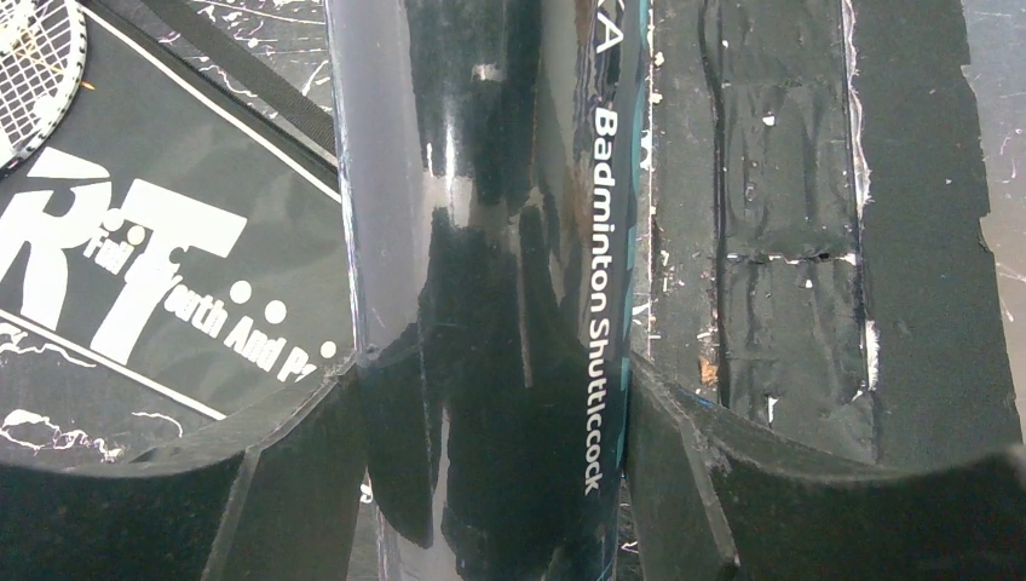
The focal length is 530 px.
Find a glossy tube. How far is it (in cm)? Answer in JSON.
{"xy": [489, 97], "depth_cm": 8.5}
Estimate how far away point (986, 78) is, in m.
0.259
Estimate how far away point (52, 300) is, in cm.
31.1
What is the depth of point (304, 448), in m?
0.087
